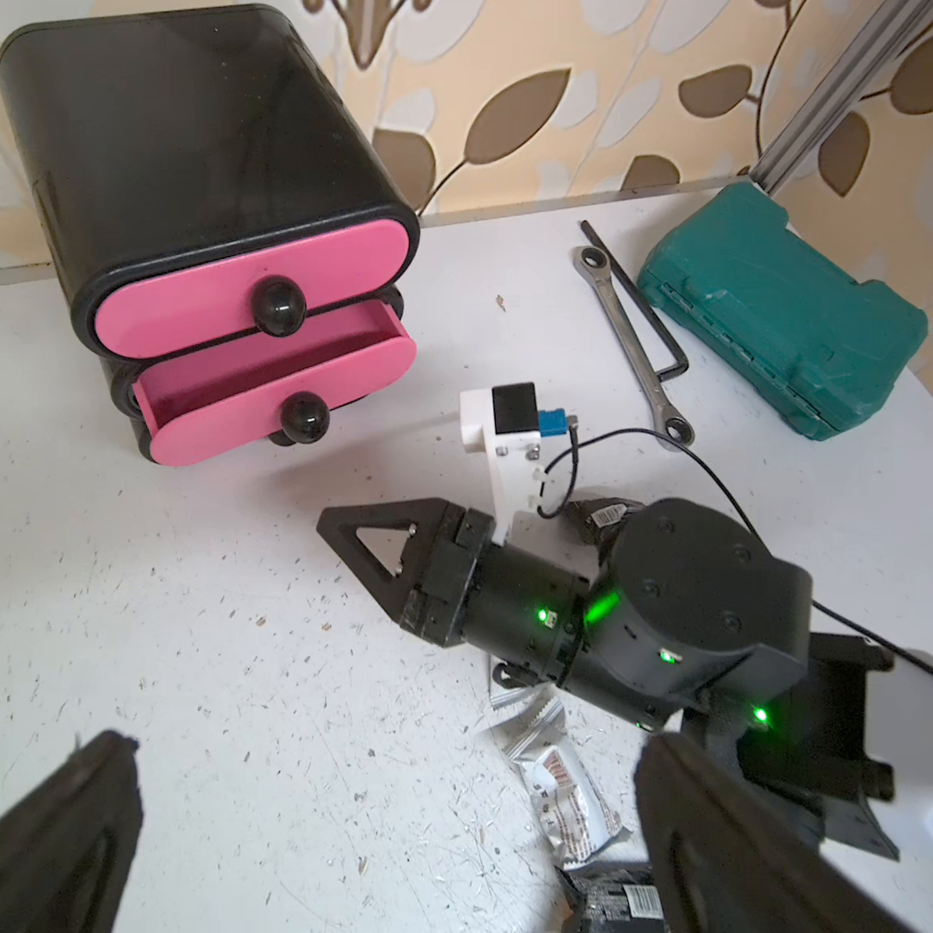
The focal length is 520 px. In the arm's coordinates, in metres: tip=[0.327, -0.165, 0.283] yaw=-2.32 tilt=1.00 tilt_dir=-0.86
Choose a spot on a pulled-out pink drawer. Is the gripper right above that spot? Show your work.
Pulled-out pink drawer: at (215, 396)
Where the gripper would land: (321, 773)
Error right in the image ≈ -0.082 m
Error up in the image ≈ 0.189 m
Image right, in the arm's axes = (cos(yaw), sin(yaw)) = (cos(-2.32), sin(-2.32)) = (-0.681, -0.732)
Image up, in the arm's axes = (-sin(yaw), cos(yaw)) = (0.732, -0.681)
Move = error right × image right + error up × image up = -0.082 × (-0.681, -0.732) + 0.189 × (0.732, -0.681) = (0.194, -0.069) m
New position = tip + move = (0.327, -0.165) + (0.194, -0.069) = (0.521, -0.234) m
Distance to move = √(0.194² + (-0.069)²) = 0.206 m
Lined up (within 0.02 m)? 0.206 ≥ 0.02, so no
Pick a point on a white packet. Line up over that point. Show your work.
White packet: at (579, 820)
Where the gripper would land: (321, 773)
Error right in the image ≈ 0.158 m
Error up in the image ≈ -0.025 m
Image right, in the arm's axes = (cos(yaw), sin(yaw)) = (cos(-2.32), sin(-2.32)) = (-0.681, -0.732)
Image up, in the arm's axes = (-sin(yaw), cos(yaw)) = (0.732, -0.681)
Move = error right × image right + error up × image up = 0.158 × (-0.681, -0.732) + (-0.025) × (0.732, -0.681) = (-0.126, -0.099) m
New position = tip + move = (0.327, -0.165) + (-0.126, -0.099) = (0.201, -0.264) m
Distance to move = √((-0.126)² + (-0.099)²) = 0.160 m
Lined up before moving (within 0.02 m)? 0.160 ≥ 0.02, so no
